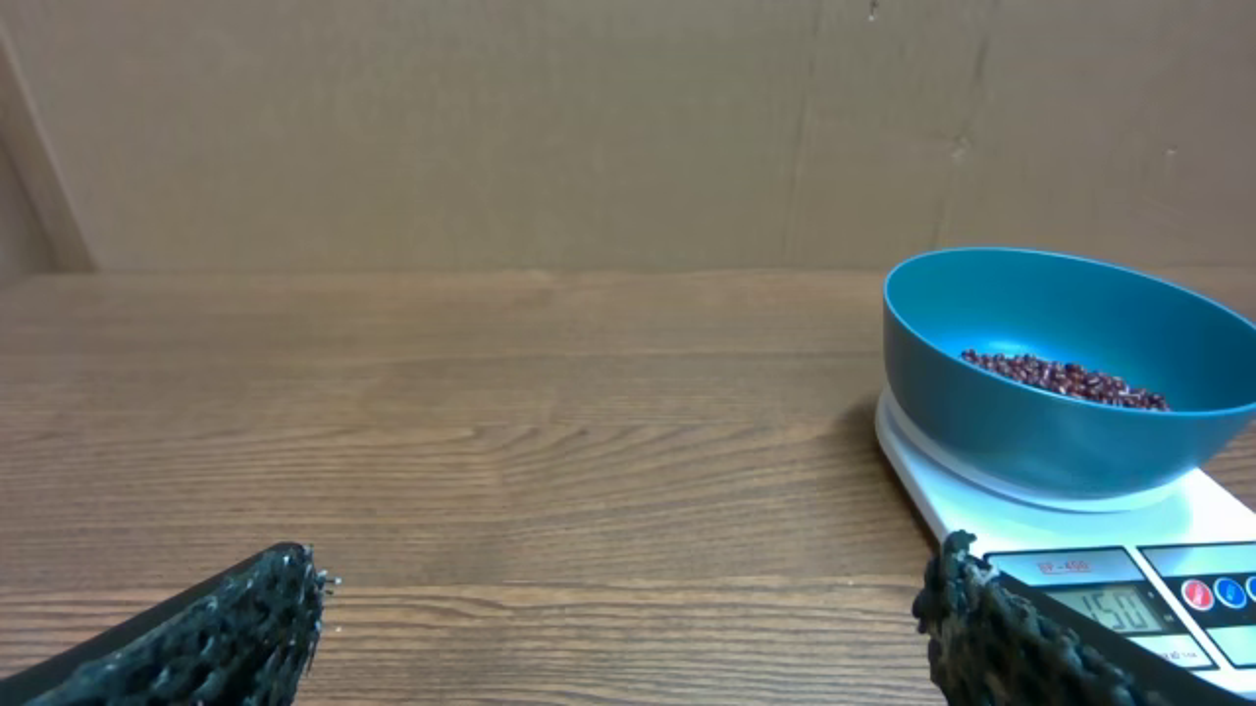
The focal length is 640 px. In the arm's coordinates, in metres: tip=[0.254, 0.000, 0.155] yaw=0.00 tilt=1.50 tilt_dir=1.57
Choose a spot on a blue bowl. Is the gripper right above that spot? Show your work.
Blue bowl: at (995, 301)
Spot straight below the gripper: below the picture
Error right in the picture: about 0.223 m
Error up in the picture: about 0.287 m
Picture right, in the arm's axes = (cos(yaw), sin(yaw)) = (cos(0.00), sin(0.00)) = (1.000, 0.000)
Picture up, in the arm's axes = (-sin(yaw), cos(yaw)) = (0.000, 1.000)
Move = error right * picture right + error up * picture up = 0.223 * (1.000, 0.000) + 0.287 * (0.000, 1.000) = (0.223, 0.287) m
Target = tip + move = (0.254, 0.000) + (0.223, 0.287) = (0.477, 0.287) m
Distance to move = sqrt(0.223^2 + 0.287^2) = 0.363 m
Lined up (within 0.02 m)? 0.363 >= 0.02, so no
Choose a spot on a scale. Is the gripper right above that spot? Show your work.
Scale: at (1141, 557)
Spot straight below the gripper: below the picture
Error right in the picture: about 0.230 m
Error up in the picture: about 0.135 m
Picture right, in the arm's axes = (cos(yaw), sin(yaw)) = (cos(0.00), sin(0.00)) = (1.000, 0.000)
Picture up, in the arm's axes = (-sin(yaw), cos(yaw)) = (0.000, 1.000)
Move = error right * picture right + error up * picture up = 0.230 * (1.000, 0.000) + 0.135 * (0.000, 1.000) = (0.230, 0.135) m
Target = tip + move = (0.254, 0.000) + (0.230, 0.135) = (0.484, 0.135) m
Distance to move = sqrt(0.230^2 + 0.135^2) = 0.267 m
Lined up (within 0.02 m)? 0.267 >= 0.02, so no
